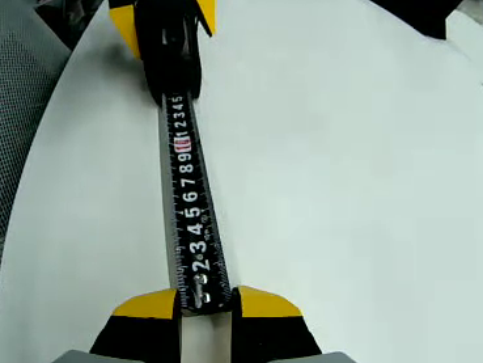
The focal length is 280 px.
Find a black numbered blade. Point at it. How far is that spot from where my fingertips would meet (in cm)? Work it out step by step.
Where the fingertips would meet: pixel (215, 277), depth ≈ 12.5 cm
Black numbered blade: pixel (199, 258), depth ≈ 12.8 cm
Forward = object depth - fingertip depth = 12.8 - 12.5 = 0.3 cm
Right of the fingertips ≈ -0.8 cm
Down from the fingertips ≈ -0.9 cm
Straight-line distance = √(forward² + right² + down²) = √(0.3² + (-0.8)² + (-0.9)²) = 1.2 cm
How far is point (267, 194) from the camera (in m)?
0.17
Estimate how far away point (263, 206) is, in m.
0.16
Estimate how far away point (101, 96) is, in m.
0.25
